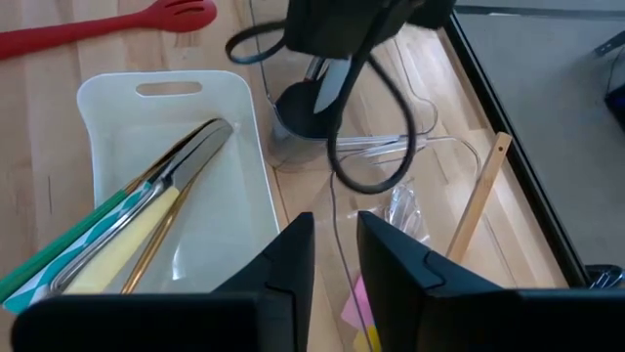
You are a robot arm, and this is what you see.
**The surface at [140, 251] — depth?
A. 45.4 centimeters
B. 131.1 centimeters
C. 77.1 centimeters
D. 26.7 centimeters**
D. 26.7 centimeters

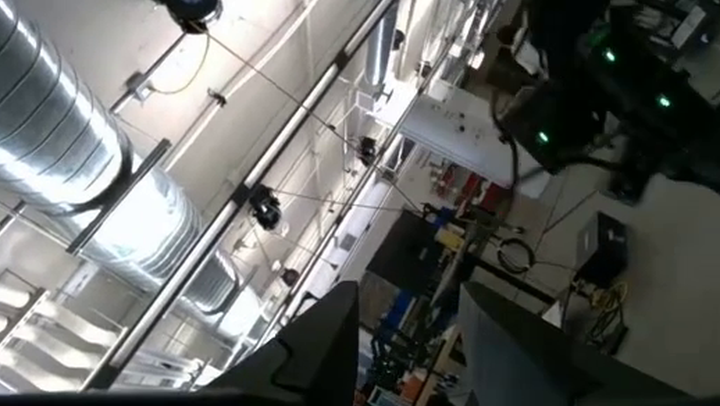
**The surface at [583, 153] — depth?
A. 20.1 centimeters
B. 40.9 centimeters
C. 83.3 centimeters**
B. 40.9 centimeters

